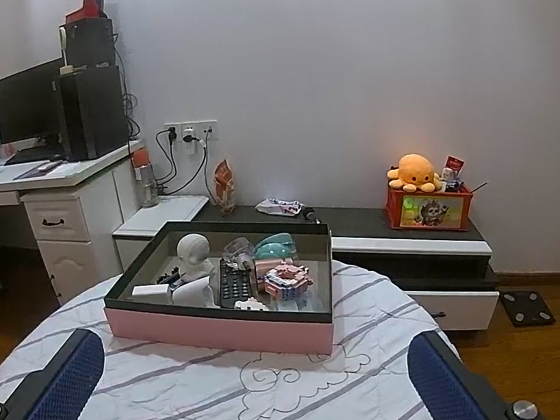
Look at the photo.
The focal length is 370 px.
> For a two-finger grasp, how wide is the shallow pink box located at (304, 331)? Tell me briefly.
About 29.9 cm, judging by the image.
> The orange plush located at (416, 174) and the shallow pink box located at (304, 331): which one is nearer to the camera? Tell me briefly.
Looks like the shallow pink box.
